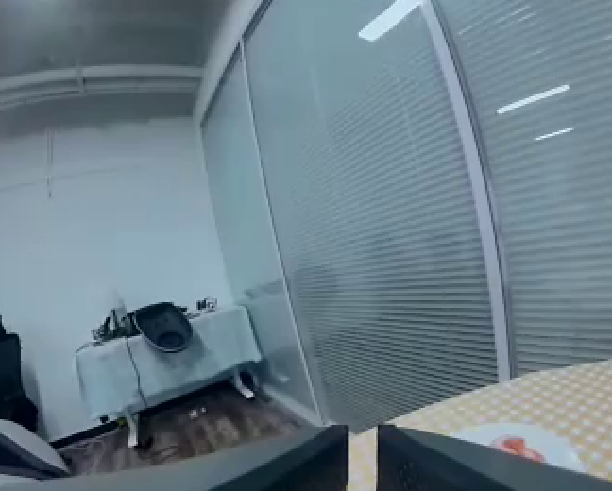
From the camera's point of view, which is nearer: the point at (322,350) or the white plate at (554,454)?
white plate at (554,454)
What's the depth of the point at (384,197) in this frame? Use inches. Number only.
34
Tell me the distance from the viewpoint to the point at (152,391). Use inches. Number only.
69
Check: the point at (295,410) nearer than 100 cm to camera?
no
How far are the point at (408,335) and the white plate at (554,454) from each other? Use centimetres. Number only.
68
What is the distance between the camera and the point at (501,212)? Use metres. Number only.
0.56
